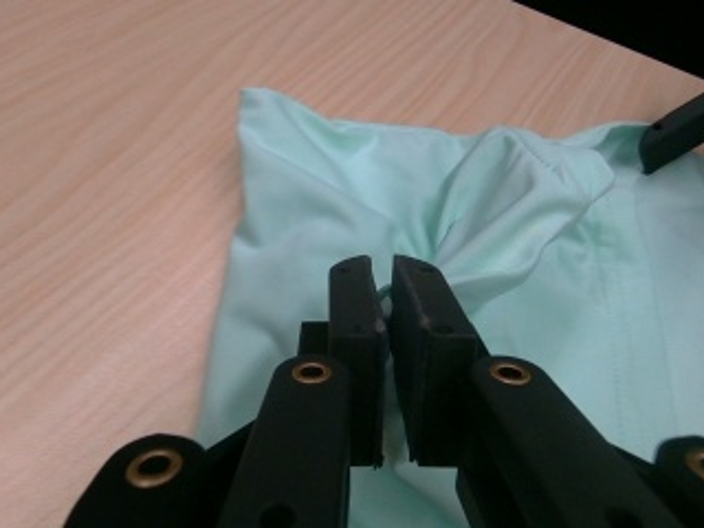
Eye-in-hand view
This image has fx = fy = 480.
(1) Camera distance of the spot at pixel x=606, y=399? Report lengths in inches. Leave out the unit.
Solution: 5.9
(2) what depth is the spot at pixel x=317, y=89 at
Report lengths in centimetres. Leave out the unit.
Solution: 22.9
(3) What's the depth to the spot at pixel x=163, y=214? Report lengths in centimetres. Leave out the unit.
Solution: 17.5
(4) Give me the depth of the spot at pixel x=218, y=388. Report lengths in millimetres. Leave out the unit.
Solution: 122
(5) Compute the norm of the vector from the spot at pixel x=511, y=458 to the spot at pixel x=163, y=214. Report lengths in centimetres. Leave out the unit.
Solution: 15.3
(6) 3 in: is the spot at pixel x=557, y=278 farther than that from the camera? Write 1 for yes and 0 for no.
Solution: 1
